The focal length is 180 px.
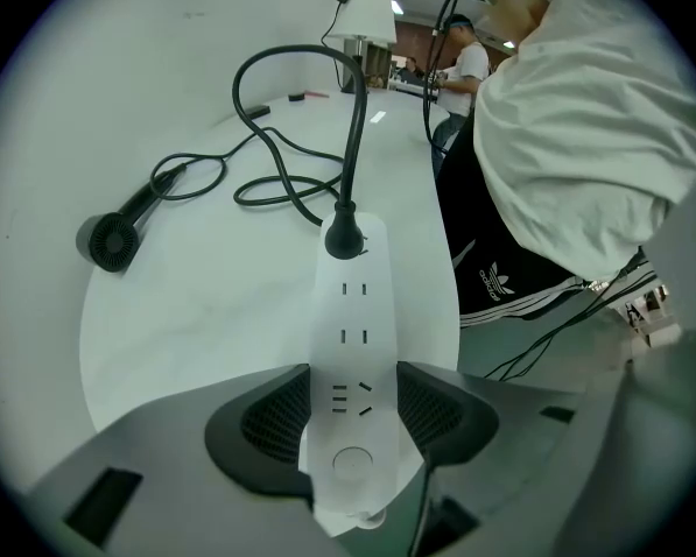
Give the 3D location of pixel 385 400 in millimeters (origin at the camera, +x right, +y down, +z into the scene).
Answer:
(21, 72, 90)

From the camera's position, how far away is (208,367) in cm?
11.3

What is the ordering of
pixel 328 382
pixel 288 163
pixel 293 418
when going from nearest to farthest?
pixel 293 418 → pixel 328 382 → pixel 288 163

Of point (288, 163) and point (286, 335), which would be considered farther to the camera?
point (288, 163)

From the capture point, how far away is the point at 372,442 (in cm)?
8.1

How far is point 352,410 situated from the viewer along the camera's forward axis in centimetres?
8.7

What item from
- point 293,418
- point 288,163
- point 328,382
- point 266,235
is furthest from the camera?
point 288,163

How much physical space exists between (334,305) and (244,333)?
83mm

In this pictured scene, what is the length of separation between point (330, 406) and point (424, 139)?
429 millimetres

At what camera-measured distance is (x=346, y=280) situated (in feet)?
0.35

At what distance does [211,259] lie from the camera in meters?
0.15

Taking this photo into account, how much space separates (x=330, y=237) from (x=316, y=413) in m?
0.11

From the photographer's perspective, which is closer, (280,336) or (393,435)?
(393,435)

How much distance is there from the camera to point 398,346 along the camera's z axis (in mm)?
126

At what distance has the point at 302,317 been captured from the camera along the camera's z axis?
0.13 m

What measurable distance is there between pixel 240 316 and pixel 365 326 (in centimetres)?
10.4

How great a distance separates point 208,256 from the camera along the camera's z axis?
0.503 ft

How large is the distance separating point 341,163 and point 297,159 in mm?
65

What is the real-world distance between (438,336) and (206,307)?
0.662ft

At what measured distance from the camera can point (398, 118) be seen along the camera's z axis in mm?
323

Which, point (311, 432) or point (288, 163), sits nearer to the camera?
point (311, 432)

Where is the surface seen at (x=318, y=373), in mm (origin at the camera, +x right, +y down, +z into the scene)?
(-17, 56, 95)

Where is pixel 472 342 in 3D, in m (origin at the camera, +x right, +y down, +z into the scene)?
(0.633, 0.325, 0.748)
